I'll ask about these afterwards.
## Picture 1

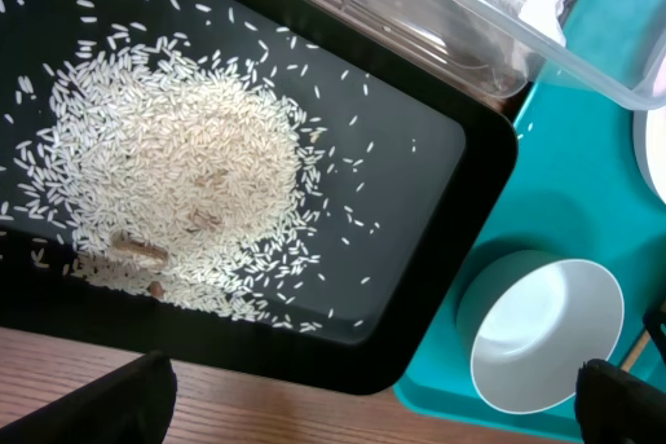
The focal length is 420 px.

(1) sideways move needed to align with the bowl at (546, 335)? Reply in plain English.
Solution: Looks like 13.6 cm right.
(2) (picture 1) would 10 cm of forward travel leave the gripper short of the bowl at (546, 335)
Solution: Yes
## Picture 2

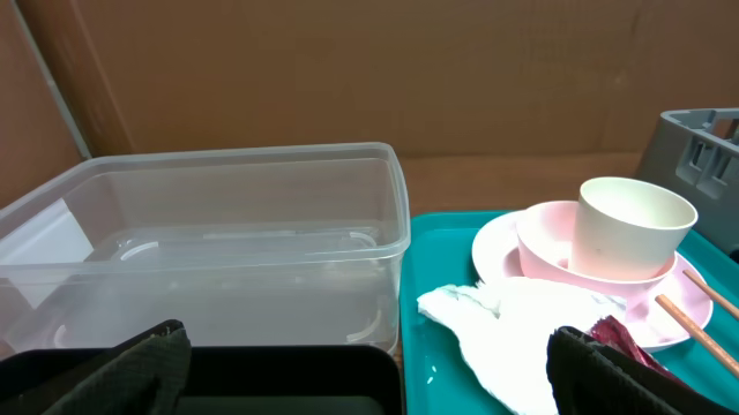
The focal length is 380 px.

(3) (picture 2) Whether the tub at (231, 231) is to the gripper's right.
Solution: No
